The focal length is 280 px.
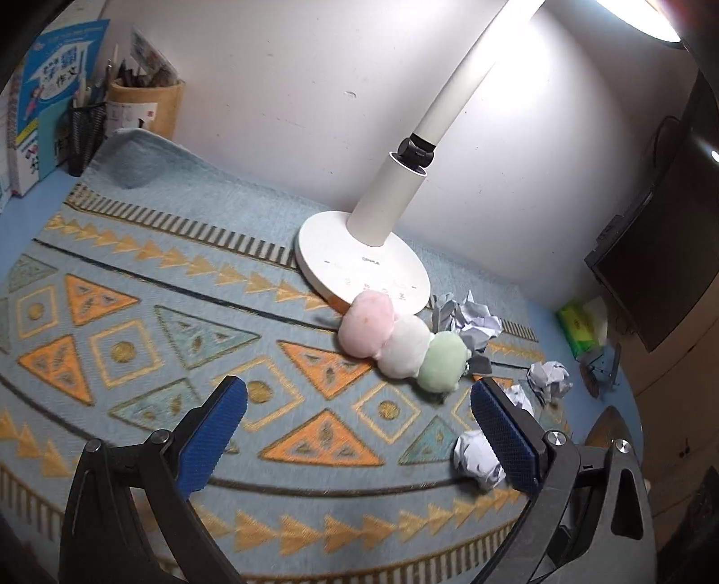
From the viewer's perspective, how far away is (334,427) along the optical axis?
17.4 centimetres

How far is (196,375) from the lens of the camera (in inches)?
5.97

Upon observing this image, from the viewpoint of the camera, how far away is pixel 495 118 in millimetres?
256

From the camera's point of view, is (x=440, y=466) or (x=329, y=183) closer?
(x=440, y=466)

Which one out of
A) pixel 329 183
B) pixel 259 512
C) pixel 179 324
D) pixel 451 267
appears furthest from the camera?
pixel 451 267

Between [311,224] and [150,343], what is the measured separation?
194mm

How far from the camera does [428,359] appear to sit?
0.705ft

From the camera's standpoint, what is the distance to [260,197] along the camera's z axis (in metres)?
0.299

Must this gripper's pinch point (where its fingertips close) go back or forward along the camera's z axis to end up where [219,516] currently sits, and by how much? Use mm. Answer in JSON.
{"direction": "back", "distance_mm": 27}

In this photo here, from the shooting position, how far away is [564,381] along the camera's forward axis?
28.2cm

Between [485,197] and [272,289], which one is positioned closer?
[272,289]

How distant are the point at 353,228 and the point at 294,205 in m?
0.083

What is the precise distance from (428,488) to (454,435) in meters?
0.058

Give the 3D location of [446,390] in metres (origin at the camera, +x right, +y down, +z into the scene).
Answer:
(0.075, 0.075, 0.213)

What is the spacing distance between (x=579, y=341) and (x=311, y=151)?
0.631 m

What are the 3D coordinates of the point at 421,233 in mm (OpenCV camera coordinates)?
(93, -95, 381)

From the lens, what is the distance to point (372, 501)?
14.7 cm

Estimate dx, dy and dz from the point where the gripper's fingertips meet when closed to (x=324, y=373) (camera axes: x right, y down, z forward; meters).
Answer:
(-0.023, 0.019, 0.068)

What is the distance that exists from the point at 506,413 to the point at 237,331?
17.5 cm

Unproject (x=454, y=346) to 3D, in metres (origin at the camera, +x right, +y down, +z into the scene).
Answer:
(0.081, 0.038, 0.216)

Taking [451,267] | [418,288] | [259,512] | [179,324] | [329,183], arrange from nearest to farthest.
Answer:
[259,512]
[179,324]
[418,288]
[329,183]
[451,267]

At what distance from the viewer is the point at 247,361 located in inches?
6.93

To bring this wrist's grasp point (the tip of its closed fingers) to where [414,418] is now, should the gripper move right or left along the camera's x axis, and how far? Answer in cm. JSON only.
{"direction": "right", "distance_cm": 4.7}

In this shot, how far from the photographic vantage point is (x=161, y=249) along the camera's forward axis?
0.193 metres

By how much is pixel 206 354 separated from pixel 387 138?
0.289 metres

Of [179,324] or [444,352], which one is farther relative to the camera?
[444,352]

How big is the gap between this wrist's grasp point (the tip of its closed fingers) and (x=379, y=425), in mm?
84
